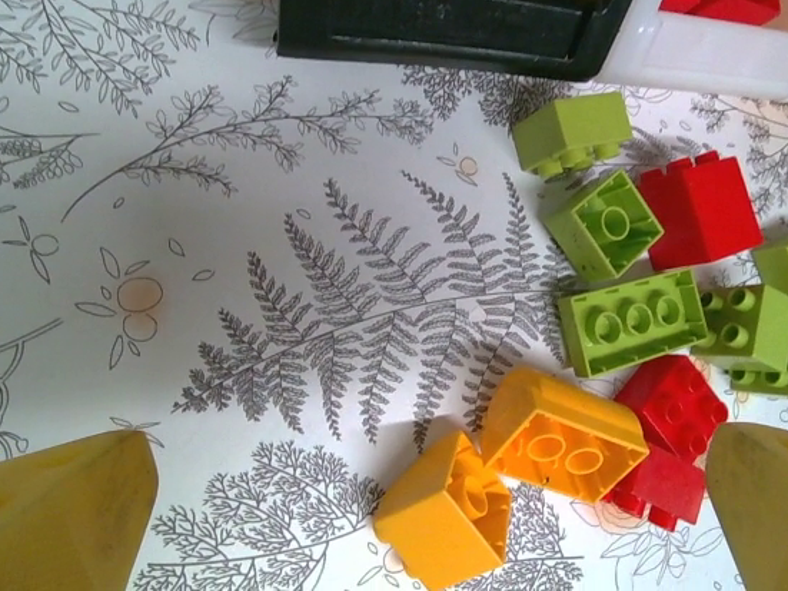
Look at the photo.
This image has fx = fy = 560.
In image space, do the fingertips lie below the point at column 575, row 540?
no
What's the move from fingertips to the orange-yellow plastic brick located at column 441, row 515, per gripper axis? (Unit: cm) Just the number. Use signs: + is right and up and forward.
[+0.5, -7.5, +4.7]
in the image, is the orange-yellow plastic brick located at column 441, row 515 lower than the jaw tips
yes
